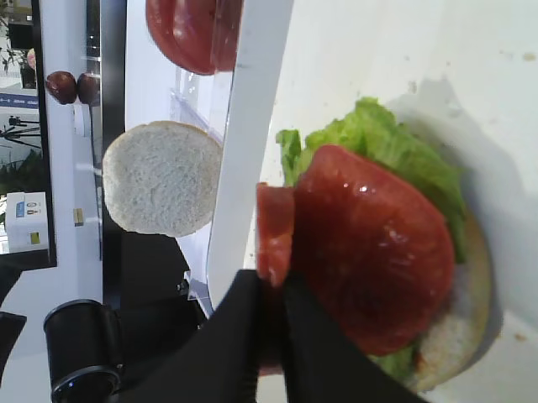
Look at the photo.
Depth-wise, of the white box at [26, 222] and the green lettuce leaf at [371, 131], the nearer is the green lettuce leaf.
